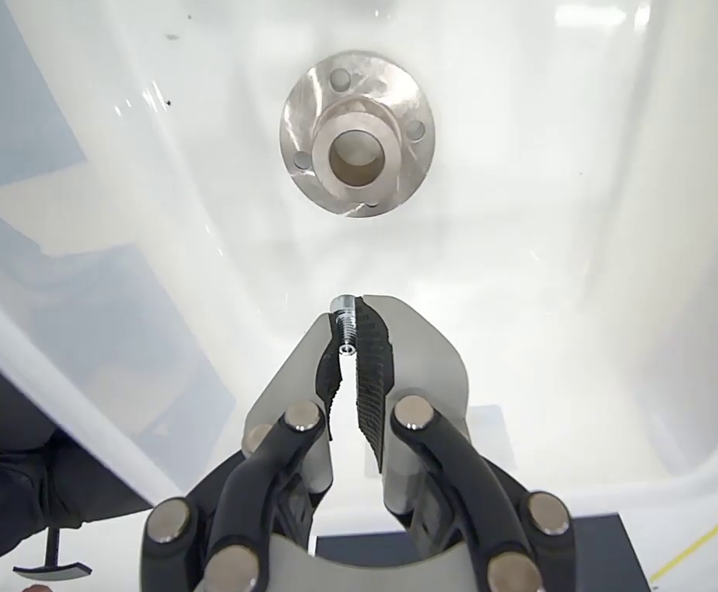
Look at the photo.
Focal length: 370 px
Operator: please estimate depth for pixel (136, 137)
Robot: 146 millimeters, roughly.
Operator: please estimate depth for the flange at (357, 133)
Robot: 125 millimeters, roughly.
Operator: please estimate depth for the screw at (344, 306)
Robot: 127 millimeters, roughly.
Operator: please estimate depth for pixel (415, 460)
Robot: 78 millimeters, roughly.
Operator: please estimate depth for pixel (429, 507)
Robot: 77 millimeters, roughly.
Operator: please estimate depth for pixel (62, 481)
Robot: 780 millimeters, roughly.
